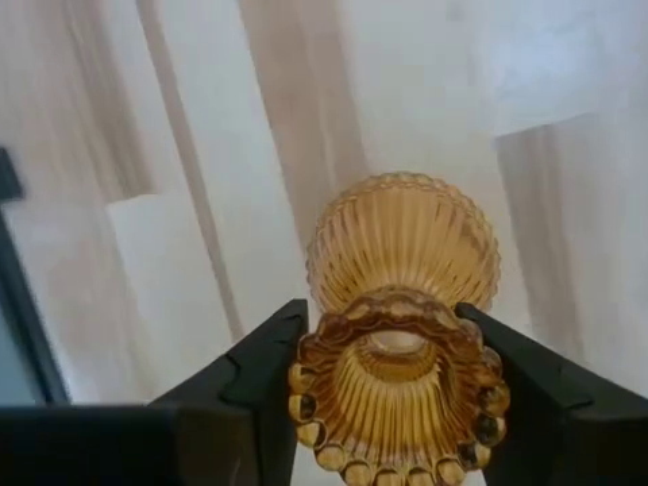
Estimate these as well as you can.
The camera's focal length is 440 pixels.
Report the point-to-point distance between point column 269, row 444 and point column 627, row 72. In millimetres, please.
163

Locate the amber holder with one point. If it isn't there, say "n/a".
column 398, row 324

